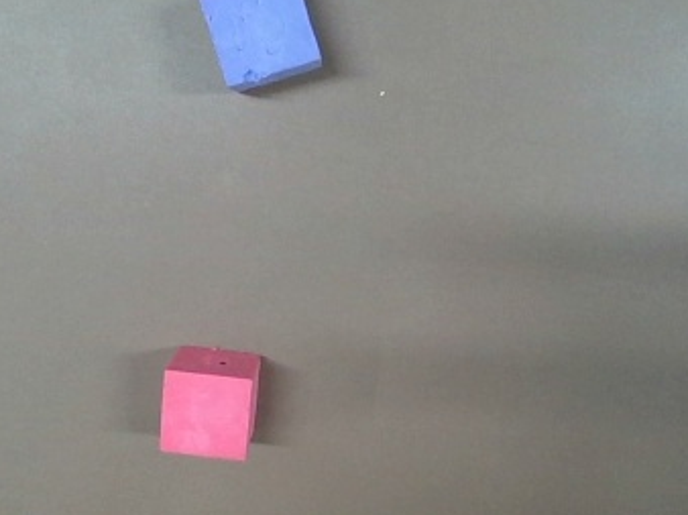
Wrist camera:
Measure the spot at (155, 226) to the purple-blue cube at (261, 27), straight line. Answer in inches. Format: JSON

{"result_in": 6.4}

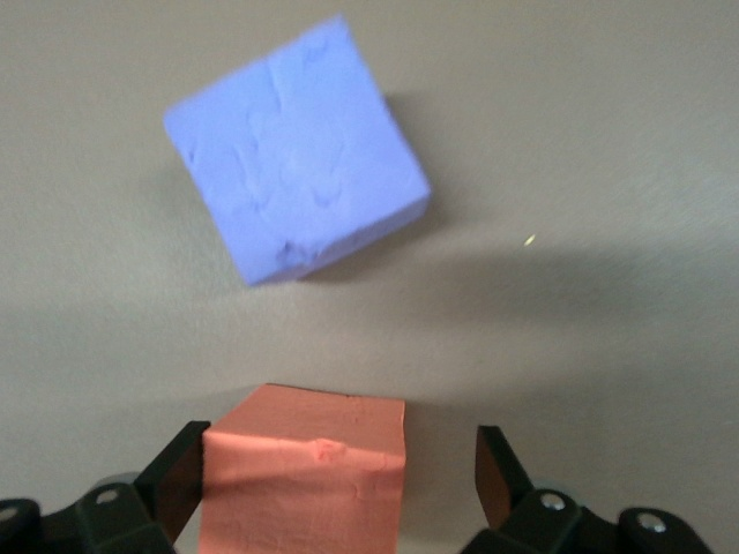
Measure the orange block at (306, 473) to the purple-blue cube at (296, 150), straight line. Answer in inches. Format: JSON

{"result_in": 3.8}

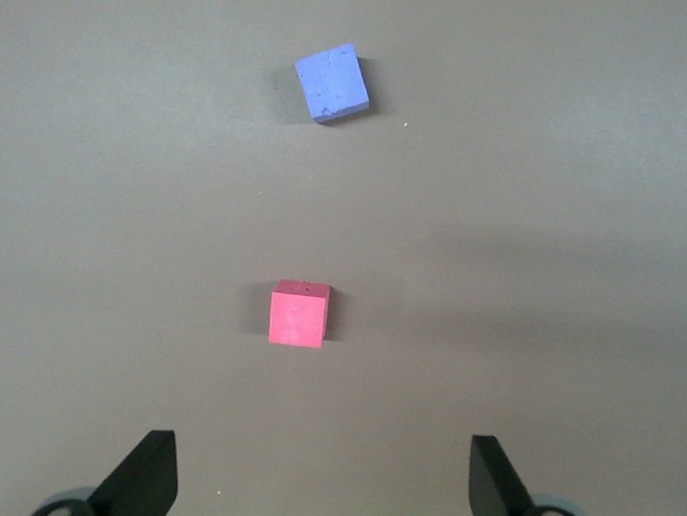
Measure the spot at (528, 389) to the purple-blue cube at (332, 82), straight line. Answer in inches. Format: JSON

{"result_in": 17.0}

